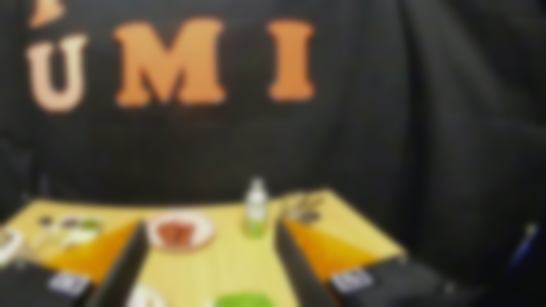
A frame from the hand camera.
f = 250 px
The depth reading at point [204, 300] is 0.42 meters.
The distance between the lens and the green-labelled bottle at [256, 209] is 0.61 meters.
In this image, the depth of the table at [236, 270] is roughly 0.53 meters.
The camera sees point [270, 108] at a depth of 0.84 meters.
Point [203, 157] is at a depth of 0.85 meters.
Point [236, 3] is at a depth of 0.70 meters.
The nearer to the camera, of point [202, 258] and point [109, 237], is point [109, 237].
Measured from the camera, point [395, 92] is 0.95 meters away.
